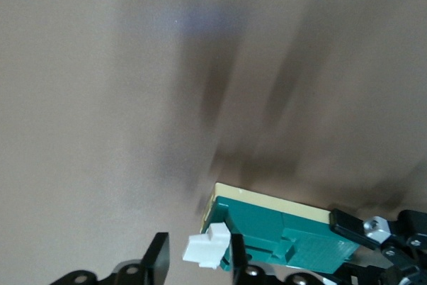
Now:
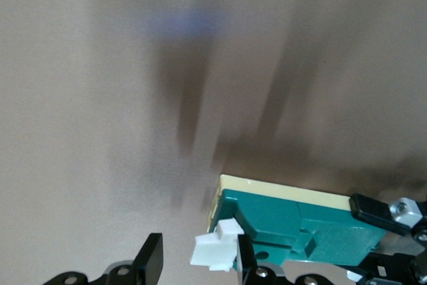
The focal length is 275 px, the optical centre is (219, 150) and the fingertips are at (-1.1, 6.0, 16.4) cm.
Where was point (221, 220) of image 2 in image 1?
[213, 223]
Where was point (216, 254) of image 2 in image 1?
[206, 253]
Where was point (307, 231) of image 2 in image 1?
[288, 239]
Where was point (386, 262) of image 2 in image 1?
[360, 273]
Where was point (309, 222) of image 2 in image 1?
[290, 231]
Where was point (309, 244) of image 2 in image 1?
[289, 250]
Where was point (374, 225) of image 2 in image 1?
[348, 239]
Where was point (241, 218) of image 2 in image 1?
[230, 223]
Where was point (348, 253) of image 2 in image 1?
[324, 261]
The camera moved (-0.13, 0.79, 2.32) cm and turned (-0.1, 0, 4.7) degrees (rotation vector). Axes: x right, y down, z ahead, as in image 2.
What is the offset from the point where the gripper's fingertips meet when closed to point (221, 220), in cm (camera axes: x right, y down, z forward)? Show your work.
Match in image 1: (213, 223)
Lens distortion: small
Without the rotation = (213, 223) rotated by (0.1, 0, -4.7) degrees = (219, 223)
Disparity in y = 223 - 220 = 3 px, too small to triangulate
Depth ≈ 16.2 cm
Right of the camera = (x - centre x) × depth / focal length = (221 - 219) × 16.2 / 275 = 0.1 cm
Down from the camera = (y - centre y) × depth / focal length = (220 - 150) × 16.2 / 275 = 4.1 cm
Offset = (right, down, depth) - fingertips = (0.1, 4.1, 16.2) - (-1.1, 6.0, 16.4) = (1.2, -1.9, -0.2) cm
Would closing now pinch that exact spot? no
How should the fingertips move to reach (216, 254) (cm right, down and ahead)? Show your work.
Match in image 1: (206, 253)
Lens distortion: small
Without the rotation = (206, 253) rotated by (0.1, 0, -4.7) degrees = (214, 253)
Disparity in x = 214 - 216 = -2 px, too small to triangulate
Depth ≈ 16.2 cm
Right of the camera = (x - centre x) × depth / focal length = (216 - 219) × 16.2 / 275 = -0.2 cm
Down from the camera = (y - centre y) × depth / focal length = (254 - 150) × 16.2 / 275 = 6.1 cm
Offset = (right, down, depth) - fingertips = (-0.2, 6.1, 16.2) - (-1.1, 6.0, 16.4) = (0.9, 0.1, -0.2) cm
Would closing now pinch that exact spot? yes
